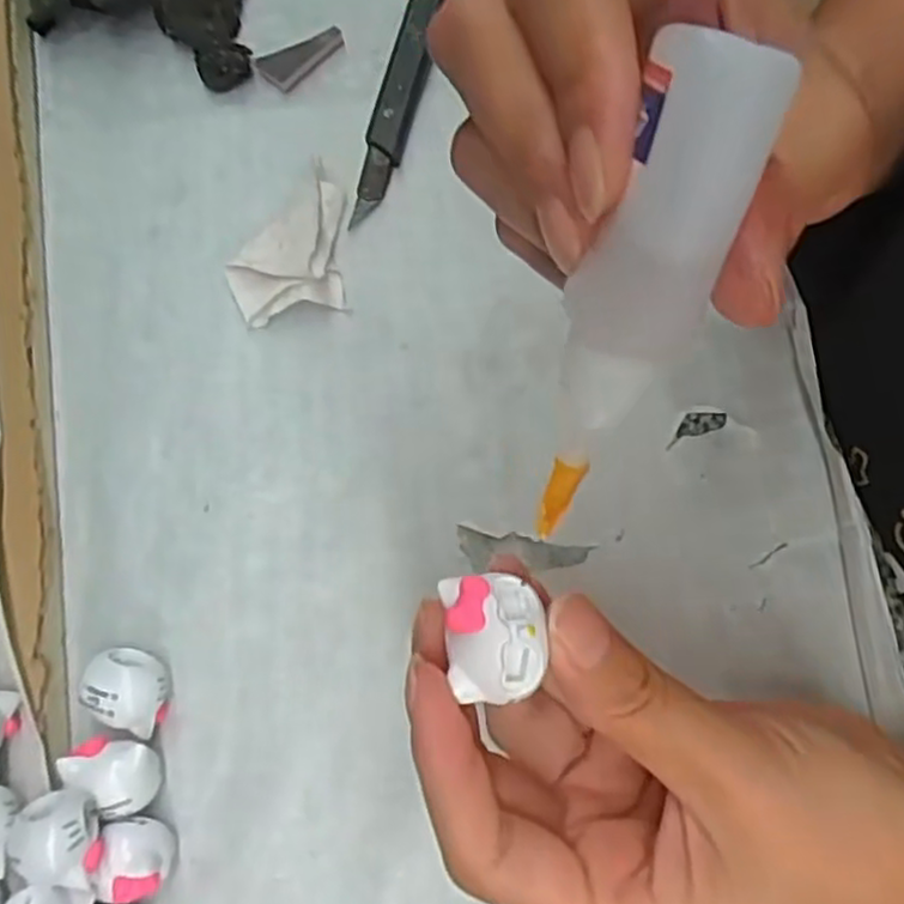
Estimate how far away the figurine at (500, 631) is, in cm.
16.6
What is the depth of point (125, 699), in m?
0.236
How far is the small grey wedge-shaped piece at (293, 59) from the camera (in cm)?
32.6
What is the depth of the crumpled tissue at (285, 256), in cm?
29.4
